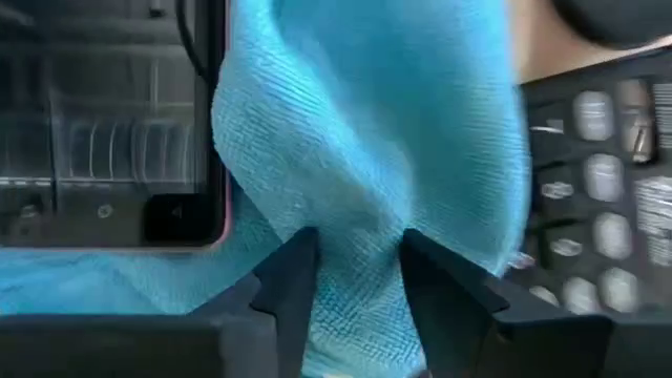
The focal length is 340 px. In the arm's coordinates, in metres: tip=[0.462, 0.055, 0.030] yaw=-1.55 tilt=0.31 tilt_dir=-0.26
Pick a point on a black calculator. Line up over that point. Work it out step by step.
Black calculator: pixel (599, 189)
Where the gripper would land: (367, 247)
Offset right in the image ≈ 0.083 m
Offset up in the image ≈ 0.018 m
Image right, in the arm's axes = (cos(yaw), sin(yaw)) = (cos(-1.55), sin(-1.55)) = (0.021, -1.000)
Image up, in the arm's axes = (-sin(yaw), cos(yaw)) = (1.000, 0.021)
Move = offset right * image right + offset up * image up = 0.083 * (0.021, -1.000) + 0.018 * (1.000, 0.021) = (0.020, -0.083) m
Goal = tip + move = (0.462, 0.055) + (0.020, -0.083) = (0.482, -0.028) m
Distance to move = sqrt(0.020^2 + (-0.083)^2) = 0.085 m
Already lined up (within 0.02 m)? 0.085 >= 0.02, so no
